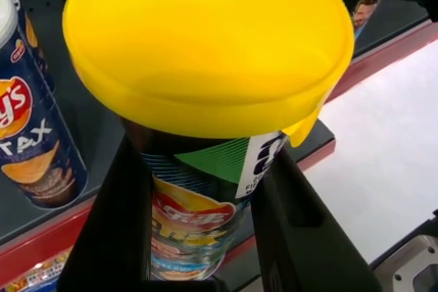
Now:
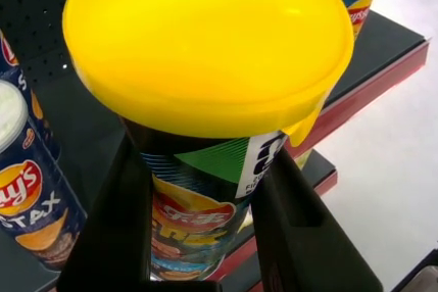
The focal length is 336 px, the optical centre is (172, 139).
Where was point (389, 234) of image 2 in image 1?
[375, 206]
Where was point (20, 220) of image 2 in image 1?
[6, 146]
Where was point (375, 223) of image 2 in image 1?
[363, 194]
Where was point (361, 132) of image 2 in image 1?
[363, 104]
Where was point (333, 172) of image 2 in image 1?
[331, 140]
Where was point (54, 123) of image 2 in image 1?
[49, 56]
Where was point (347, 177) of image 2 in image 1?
[342, 147]
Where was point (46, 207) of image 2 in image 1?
[35, 136]
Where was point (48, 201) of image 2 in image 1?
[38, 129]
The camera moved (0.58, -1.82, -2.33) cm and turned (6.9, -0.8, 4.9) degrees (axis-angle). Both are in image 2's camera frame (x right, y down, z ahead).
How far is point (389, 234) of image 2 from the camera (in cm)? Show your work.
In image 1: (375, 206)
Lens distortion: small
With the camera's turn undone = (375, 206) rotated by (-6.9, 0.8, -4.9) degrees = (394, 231)
Disparity in x = 394 - 389 = 5 px, too small to triangulate
Depth by eye: about 133.9 cm
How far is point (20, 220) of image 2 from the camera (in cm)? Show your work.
In image 1: (6, 146)
Lens distortion: small
With the camera's turn undone = (6, 146) rotated by (-6.9, 0.8, -4.9) degrees = (13, 201)
Disparity in y = 201 - 220 = -19 px
Pixels from centre = 201 - 139 = 62 px
Depth = (focal length * move down - pixels from centre * move ahead) / disparity = (336 * (-1.82) - 62 * (-2.33)) / (-19) = (-611.52 - (-144.46)) / (-19) = -467.06 / (-19) = 24.6 cm
